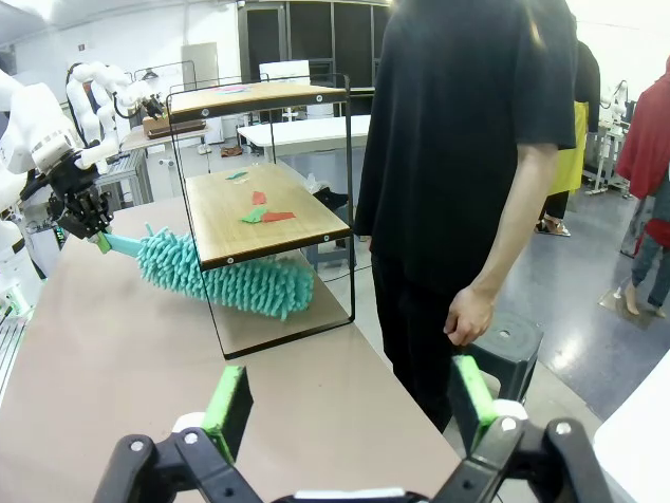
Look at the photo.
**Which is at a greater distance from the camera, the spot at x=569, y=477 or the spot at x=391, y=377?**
The spot at x=391, y=377, by depth.

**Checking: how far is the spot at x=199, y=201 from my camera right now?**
About 634 mm from the camera.

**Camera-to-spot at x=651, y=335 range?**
Depth: 1535 mm.

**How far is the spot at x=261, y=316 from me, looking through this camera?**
Roughly 607 mm.

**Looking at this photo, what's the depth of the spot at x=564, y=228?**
Estimated at 2715 mm.

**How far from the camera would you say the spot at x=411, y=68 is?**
The spot at x=411, y=68 sits about 601 mm away.

